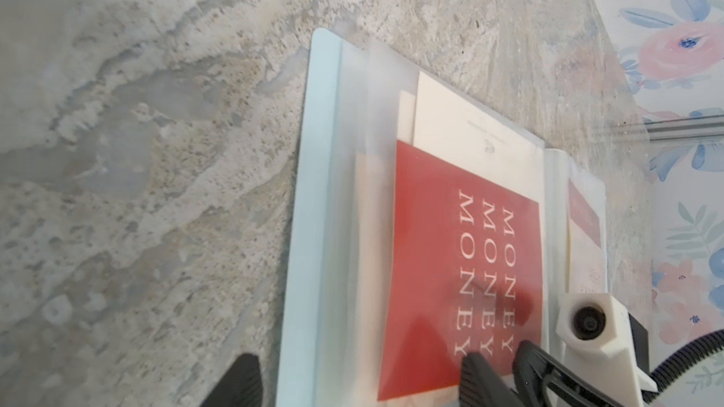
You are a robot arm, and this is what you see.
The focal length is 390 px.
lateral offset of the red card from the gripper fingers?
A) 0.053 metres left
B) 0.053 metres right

B

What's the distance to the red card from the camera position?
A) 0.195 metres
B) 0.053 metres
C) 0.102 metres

A

